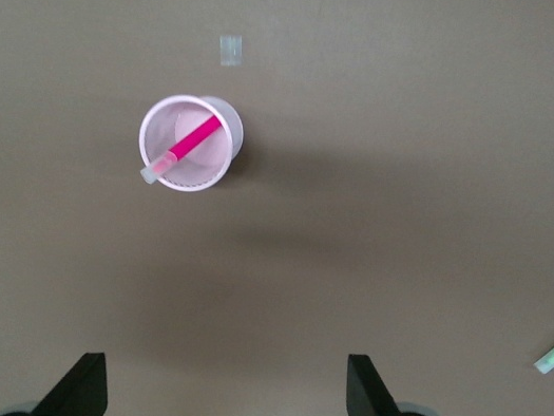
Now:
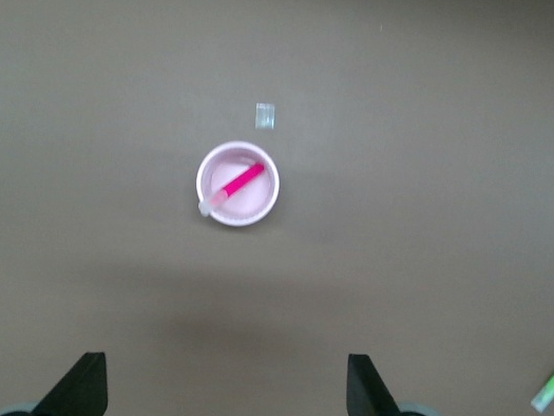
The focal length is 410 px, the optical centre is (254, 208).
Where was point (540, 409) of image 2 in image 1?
[545, 370]
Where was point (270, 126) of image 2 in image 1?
[237, 61]
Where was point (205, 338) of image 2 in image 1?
[183, 292]
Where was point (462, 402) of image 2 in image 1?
[456, 360]
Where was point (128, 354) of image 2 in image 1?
[111, 304]
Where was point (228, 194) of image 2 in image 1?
[178, 157]
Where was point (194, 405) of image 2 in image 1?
[179, 352]
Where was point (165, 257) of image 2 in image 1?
[134, 212]
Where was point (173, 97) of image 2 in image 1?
[122, 32]
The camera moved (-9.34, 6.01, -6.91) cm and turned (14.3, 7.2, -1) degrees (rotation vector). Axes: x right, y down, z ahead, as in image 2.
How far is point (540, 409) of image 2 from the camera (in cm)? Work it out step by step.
In image 1: (545, 370)
Lens distortion: small
Without the rotation = (545, 370) rotated by (-14.3, -7.2, 1) degrees = (503, 489)
Disparity in y = 489 − 409 = 80 px
Pixels from centre = 489 − 208 = 281 px
Depth = (focal length × move down − pixels from centre × move ahead) ÷ disparity = (410 × 6.01 − 281 × (-6.91)) ÷ 80 = (2464.1 − (-1941.71)) ÷ 80 = 4405.81 ÷ 80 = 55.1 cm
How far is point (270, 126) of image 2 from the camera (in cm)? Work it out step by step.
In image 1: (237, 61)
Lens distortion: small
Without the rotation = (237, 61) rotated by (-14.3, -7.2, 1) degrees = (189, 167)
Disparity in x = 189 − 270 = -81 px
Pixels from centre = 189 − 254 = -65 px
Depth = (focal length × move right − pixels from centre × move ahead) ÷ disparity = (410 × (-9.34) − (-65) × (-6.91)) ÷ (-81) = (-3829.4 − 449.15) ÷ (-81) = -4278.55 ÷ (-81) = 52.8 cm
